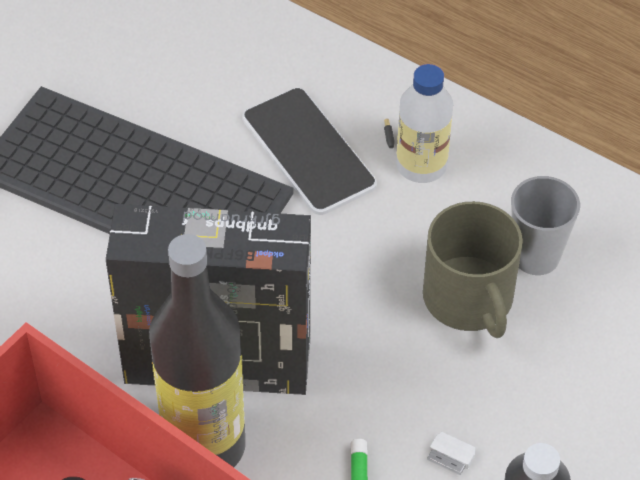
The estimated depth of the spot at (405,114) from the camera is 178 cm.
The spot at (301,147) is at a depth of 187 cm.
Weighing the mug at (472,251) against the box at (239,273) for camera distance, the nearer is the box.
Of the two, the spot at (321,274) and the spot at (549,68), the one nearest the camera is the spot at (321,274).
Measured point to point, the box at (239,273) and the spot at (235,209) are 27 cm apart.
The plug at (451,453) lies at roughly 165 cm from the camera.
